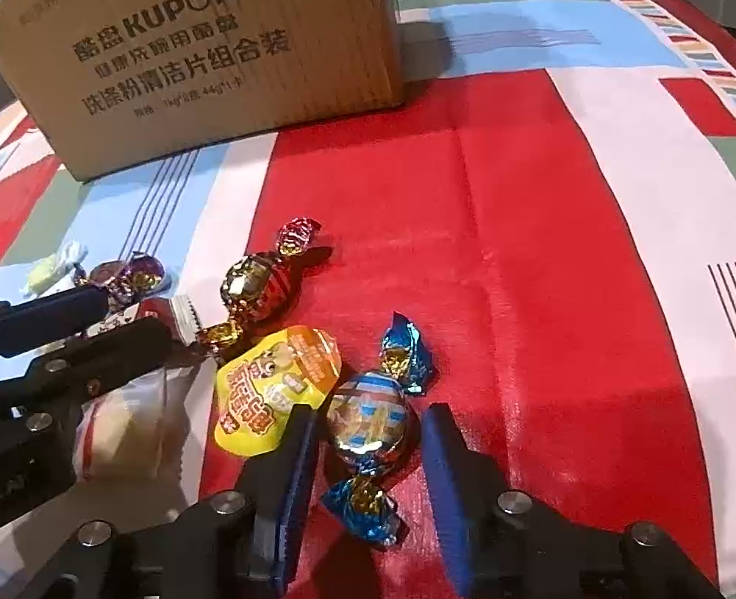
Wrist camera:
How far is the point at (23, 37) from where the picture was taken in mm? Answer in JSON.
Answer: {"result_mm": 168}
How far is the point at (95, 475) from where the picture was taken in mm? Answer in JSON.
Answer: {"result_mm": 136}
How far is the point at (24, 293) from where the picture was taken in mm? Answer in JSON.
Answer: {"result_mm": 214}
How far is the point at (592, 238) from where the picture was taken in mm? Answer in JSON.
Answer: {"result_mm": 155}
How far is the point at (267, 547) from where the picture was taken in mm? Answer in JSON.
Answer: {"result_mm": 69}
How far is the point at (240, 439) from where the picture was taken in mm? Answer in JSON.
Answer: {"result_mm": 126}
